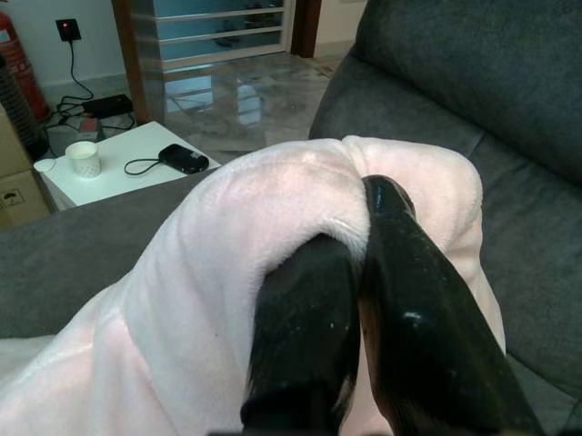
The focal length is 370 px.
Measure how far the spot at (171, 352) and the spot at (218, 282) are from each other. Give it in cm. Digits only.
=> 4.3
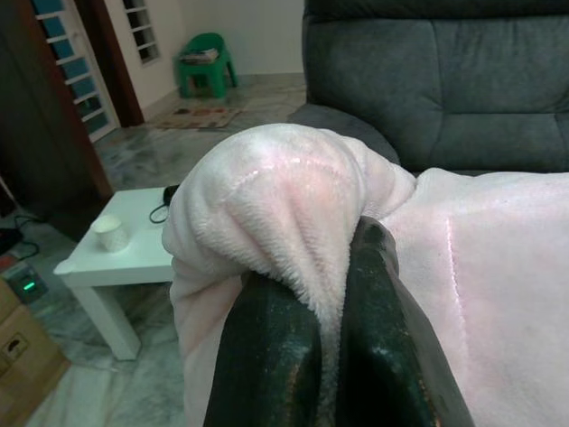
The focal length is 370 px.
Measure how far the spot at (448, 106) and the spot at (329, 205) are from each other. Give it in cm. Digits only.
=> 85.3
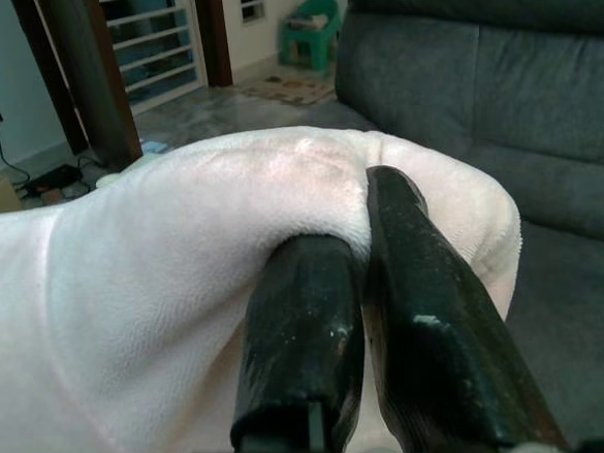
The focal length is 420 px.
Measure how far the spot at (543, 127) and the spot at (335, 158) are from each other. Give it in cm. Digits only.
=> 76.2
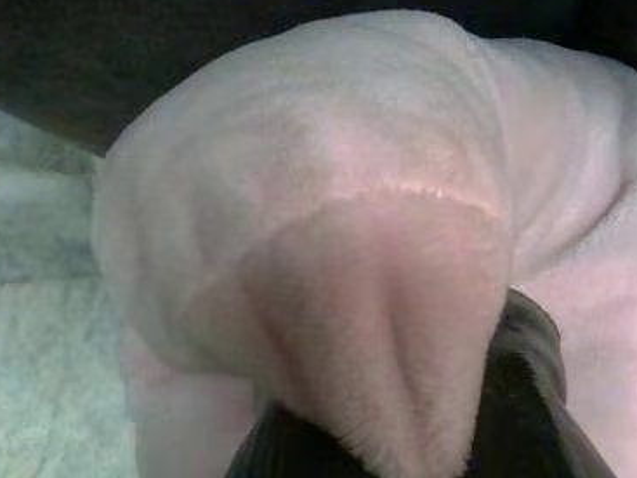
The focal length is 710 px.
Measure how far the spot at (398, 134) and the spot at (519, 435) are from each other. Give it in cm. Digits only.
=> 2.8
